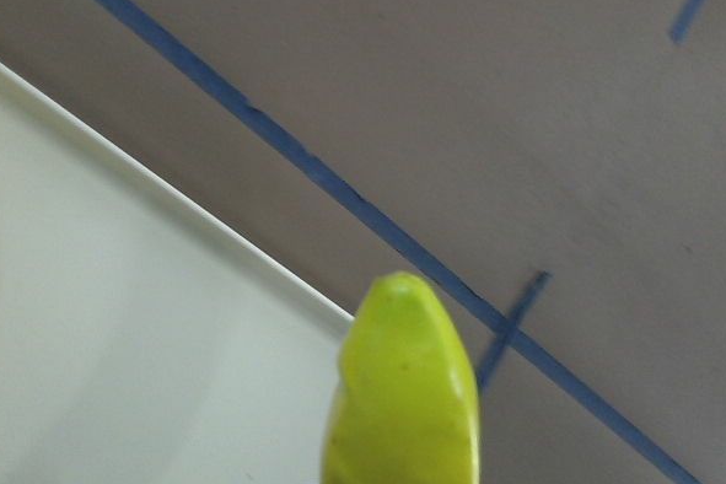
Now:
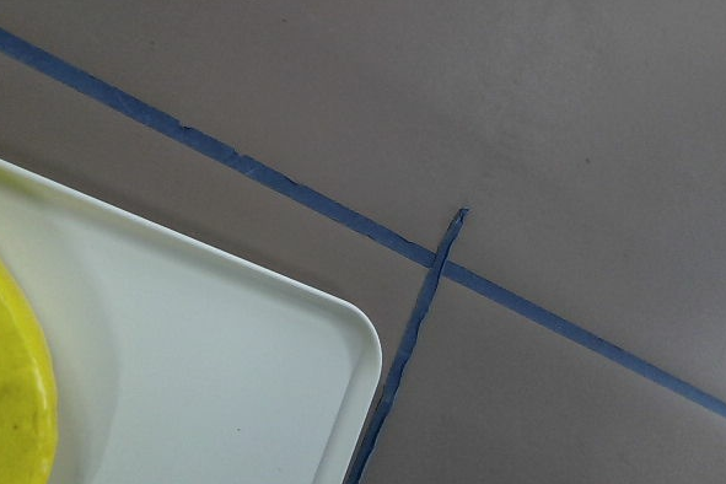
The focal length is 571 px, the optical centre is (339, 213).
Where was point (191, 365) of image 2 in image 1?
[128, 333]
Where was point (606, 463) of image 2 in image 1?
out of view
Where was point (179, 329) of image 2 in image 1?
[124, 288]
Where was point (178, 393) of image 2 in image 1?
[105, 363]
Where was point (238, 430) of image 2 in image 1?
[168, 424]
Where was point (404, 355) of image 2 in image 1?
hidden
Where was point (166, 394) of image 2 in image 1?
[90, 362]
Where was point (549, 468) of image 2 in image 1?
out of view
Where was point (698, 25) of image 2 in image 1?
out of view
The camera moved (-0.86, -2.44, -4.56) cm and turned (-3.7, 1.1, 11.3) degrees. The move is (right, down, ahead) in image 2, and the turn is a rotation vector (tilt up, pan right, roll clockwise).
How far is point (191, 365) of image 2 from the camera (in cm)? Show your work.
In image 1: (128, 333)
Lens distortion: small
With the camera's turn undone = (128, 333) rotated by (3.7, -1.1, -11.3) degrees = (142, 335)
Parallax in x = 142 - 191 = -49 px
Pixels from centre = 142 - 339 = -197 px
Depth = (focal length * move right - pixels from centre * move ahead) / parallax = (571 * (-0.86) - (-197) * (-4.56)) / (-49) = (-491.06 - 898.32) / (-49) = -1389.38 / (-49) = 28.4 cm
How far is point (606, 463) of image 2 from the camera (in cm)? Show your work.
In image 1: out of view, so can't triangulate
Depth: about 38.3 cm
